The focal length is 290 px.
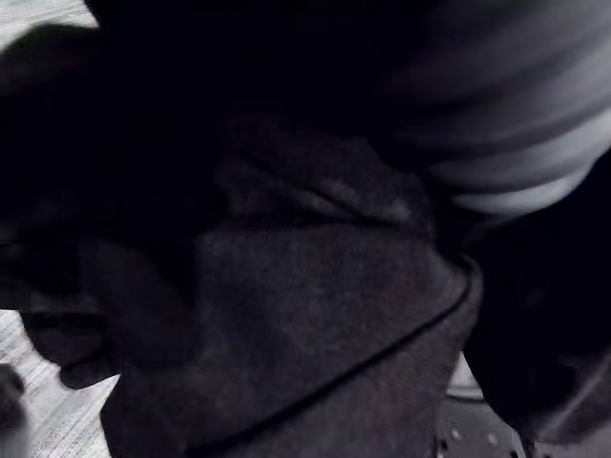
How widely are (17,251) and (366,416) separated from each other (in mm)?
120

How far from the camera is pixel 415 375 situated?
0.068 m

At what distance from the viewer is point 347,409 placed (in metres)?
0.063

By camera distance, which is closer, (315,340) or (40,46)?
(315,340)

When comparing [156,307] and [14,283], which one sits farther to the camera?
[14,283]

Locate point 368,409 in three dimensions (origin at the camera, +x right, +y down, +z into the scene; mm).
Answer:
(12, 38, 64)

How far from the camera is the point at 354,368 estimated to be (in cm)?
6.5

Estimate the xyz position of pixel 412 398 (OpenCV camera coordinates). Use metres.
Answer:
(0.024, 0.038, 0.068)

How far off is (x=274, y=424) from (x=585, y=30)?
0.126 metres

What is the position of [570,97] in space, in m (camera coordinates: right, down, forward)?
(0.080, -0.044, 0.089)

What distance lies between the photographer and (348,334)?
0.066m

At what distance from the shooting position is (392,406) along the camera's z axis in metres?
0.066

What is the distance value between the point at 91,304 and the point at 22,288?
0.073 ft

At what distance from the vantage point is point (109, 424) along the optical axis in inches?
2.96

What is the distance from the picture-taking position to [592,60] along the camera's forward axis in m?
0.082

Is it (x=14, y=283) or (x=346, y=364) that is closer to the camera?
(x=346, y=364)

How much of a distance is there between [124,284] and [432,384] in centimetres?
8.5

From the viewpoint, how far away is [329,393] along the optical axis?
6.3 cm

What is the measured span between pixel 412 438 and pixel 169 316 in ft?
0.222

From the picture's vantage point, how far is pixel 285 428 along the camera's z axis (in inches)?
2.45

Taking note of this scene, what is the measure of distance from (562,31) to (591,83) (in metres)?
0.024
